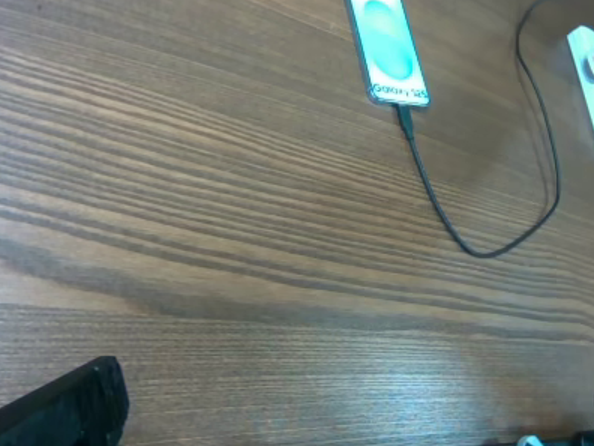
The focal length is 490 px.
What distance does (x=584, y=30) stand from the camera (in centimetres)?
64.6

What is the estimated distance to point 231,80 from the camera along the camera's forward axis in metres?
0.379

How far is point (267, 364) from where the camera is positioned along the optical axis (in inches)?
12.54

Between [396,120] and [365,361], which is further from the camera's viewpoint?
[396,120]

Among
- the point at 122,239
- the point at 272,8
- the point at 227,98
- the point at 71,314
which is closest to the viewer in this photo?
the point at 71,314

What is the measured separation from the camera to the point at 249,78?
387 mm

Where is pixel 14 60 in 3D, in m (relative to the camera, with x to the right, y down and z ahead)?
(-0.169, -0.098, 0.315)

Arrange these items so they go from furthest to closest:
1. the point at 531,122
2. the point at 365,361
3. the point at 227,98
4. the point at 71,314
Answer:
1. the point at 531,122
2. the point at 227,98
3. the point at 365,361
4. the point at 71,314

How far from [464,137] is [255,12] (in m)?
0.234

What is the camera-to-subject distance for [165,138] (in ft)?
1.115

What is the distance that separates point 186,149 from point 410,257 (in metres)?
0.193

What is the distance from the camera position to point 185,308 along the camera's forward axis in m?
0.309

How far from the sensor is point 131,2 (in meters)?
0.364

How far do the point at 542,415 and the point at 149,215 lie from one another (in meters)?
0.362

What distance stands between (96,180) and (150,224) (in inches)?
1.59

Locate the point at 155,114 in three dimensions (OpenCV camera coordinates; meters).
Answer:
(-0.094, -0.073, 0.343)

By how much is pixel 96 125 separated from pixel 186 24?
0.113 meters

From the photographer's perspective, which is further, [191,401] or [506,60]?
[506,60]

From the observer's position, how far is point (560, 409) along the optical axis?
1.359 feet

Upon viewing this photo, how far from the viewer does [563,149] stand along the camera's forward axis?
0.557 metres

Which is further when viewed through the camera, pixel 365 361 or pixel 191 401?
pixel 365 361

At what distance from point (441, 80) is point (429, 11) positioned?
3.75 inches

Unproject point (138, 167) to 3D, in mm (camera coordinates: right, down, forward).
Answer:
(-99, -36, 326)
